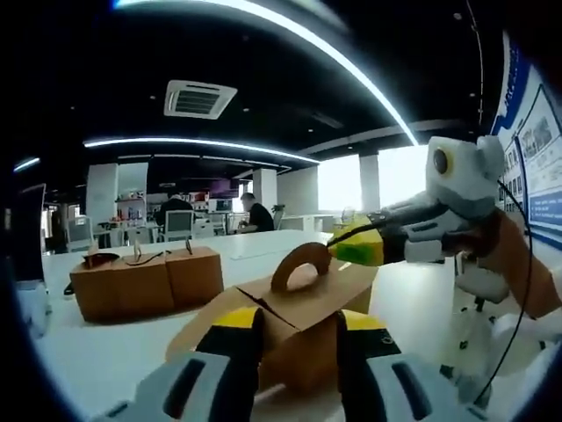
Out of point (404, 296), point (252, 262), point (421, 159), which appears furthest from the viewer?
point (421, 159)

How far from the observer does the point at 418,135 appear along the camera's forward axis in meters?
3.207

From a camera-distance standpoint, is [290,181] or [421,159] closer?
[421,159]

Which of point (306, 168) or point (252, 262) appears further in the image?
point (306, 168)

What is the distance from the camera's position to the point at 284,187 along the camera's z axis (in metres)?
6.106

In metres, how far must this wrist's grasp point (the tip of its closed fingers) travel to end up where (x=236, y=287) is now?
0.053

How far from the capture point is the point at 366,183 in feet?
14.705

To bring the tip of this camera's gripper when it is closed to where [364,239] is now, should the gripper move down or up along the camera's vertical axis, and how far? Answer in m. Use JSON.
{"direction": "up", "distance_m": 0.039}

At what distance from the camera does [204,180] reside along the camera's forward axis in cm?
557.3

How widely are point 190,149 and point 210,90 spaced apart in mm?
2880

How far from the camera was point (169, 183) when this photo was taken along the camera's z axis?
4.852 m

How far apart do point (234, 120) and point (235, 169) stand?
2.717 meters

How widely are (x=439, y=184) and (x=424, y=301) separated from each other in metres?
0.212

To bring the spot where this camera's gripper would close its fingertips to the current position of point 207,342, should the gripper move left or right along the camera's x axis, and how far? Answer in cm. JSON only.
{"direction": "left", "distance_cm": 3.8}

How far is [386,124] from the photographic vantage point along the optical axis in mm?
3220

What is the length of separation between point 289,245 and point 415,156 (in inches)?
172.36

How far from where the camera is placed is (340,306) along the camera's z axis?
4.98 inches

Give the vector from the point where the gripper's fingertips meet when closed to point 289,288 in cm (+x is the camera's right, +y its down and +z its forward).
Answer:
(-0.2, 0.2, 2.4)

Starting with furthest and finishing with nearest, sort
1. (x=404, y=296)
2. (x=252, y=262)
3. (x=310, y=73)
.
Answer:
(x=310, y=73) → (x=252, y=262) → (x=404, y=296)

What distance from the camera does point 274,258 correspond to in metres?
0.594

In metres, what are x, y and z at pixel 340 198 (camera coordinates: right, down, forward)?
(1.245, -0.765, 4.971)

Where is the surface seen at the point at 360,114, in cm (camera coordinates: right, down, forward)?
(126.6, -215.5, 296.1)

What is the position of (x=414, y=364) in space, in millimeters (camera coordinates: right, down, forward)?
(47, 55, 46)

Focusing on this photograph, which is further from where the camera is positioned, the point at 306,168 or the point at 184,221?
the point at 306,168

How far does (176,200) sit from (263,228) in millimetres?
1399

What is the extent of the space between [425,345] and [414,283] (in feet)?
0.661

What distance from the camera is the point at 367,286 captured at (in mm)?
162
